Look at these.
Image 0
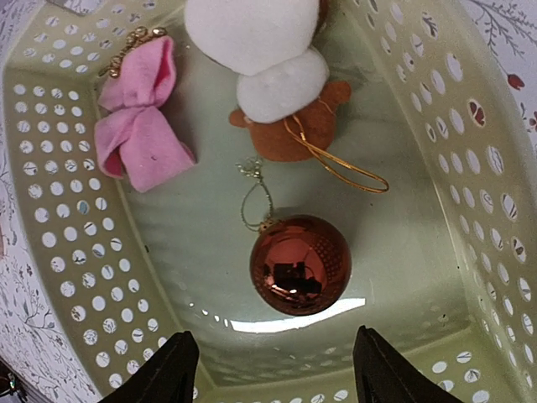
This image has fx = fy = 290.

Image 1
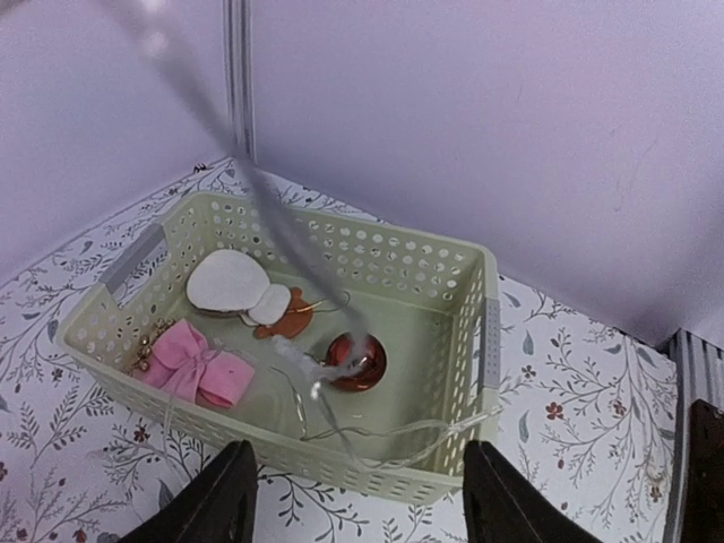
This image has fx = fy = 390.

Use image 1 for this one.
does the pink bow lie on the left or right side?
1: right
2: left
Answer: 2: left
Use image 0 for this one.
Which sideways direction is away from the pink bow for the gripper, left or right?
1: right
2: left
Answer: 1: right
